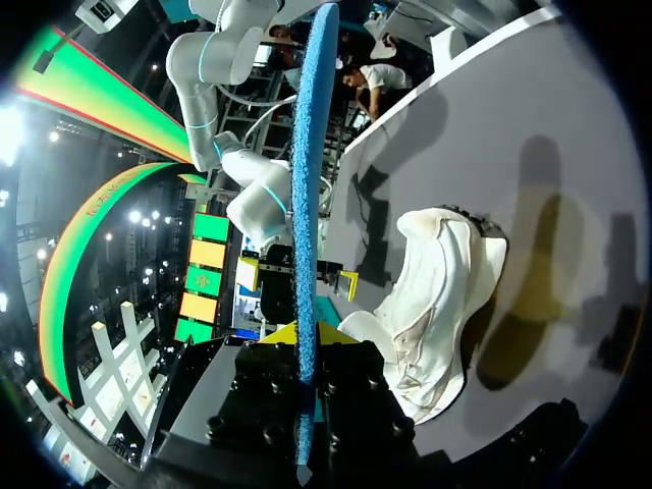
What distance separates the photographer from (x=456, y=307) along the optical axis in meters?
0.167

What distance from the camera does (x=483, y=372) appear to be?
153mm

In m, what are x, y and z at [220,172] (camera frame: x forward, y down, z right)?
(2.085, -0.774, -1.068)

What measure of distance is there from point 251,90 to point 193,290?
246.24 inches

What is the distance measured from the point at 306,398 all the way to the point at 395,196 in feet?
1.447

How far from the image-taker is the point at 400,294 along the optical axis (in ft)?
0.702

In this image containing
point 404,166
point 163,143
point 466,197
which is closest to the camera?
point 466,197

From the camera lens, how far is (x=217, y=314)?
6.193 m

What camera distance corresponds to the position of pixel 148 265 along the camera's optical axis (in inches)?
181.56

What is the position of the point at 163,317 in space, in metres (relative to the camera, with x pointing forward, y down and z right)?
(5.301, 2.349, -4.972)

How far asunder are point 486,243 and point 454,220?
47mm

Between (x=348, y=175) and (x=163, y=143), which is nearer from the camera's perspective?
(x=348, y=175)

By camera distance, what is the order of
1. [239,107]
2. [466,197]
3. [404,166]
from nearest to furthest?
[466,197] → [404,166] → [239,107]

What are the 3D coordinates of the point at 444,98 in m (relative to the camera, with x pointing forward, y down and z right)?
(0.273, -0.263, 0.227)

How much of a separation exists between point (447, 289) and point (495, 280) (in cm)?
7.6

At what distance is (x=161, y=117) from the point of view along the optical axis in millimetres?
3314

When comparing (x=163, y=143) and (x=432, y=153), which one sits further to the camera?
(x=163, y=143)

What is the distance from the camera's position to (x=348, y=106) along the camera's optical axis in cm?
234.1

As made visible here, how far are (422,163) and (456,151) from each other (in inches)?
3.72

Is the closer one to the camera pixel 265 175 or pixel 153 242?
pixel 265 175

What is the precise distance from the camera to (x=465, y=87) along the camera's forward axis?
0.217 metres

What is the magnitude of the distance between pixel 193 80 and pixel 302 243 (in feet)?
1.527

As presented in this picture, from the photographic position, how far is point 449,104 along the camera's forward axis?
0.862 feet
